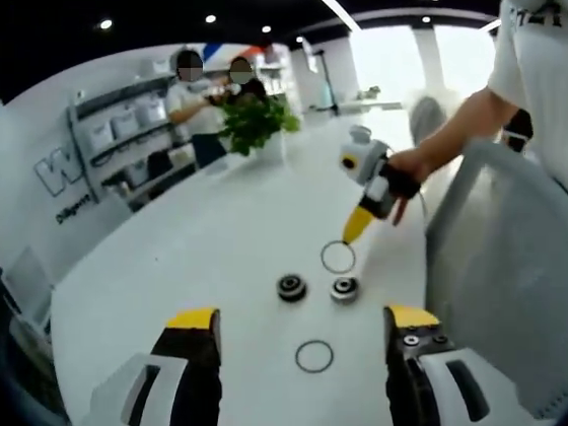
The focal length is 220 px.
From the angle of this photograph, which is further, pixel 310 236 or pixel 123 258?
pixel 123 258

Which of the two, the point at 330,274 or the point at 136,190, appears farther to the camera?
the point at 136,190

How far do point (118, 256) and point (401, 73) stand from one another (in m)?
5.74

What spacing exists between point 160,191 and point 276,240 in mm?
2483

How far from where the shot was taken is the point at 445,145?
0.878 feet

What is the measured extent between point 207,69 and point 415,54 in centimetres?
458.4

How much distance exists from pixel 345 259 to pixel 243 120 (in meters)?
0.72

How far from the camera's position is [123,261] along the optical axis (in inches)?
20.76

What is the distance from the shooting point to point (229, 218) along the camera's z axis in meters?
0.57

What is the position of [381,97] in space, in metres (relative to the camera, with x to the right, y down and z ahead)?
(1.966, -2.354, 3.622)

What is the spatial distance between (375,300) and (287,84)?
4966mm

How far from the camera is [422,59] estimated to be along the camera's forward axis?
3.29m

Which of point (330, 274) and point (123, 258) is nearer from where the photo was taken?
point (330, 274)

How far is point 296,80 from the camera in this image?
15.200ft

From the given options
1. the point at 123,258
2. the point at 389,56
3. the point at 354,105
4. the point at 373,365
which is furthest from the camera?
the point at 389,56

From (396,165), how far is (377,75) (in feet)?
17.64

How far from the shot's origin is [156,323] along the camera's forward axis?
0.987 ft

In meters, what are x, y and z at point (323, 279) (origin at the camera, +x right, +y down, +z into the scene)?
(0.058, 0.101, 0.312)

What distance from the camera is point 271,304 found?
296mm

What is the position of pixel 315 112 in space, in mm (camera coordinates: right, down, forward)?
(311, -1014, 1986)

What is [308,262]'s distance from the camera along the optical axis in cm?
35.4

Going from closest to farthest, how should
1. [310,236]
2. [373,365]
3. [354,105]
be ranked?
1. [373,365]
2. [310,236]
3. [354,105]

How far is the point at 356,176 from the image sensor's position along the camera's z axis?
1.095 feet
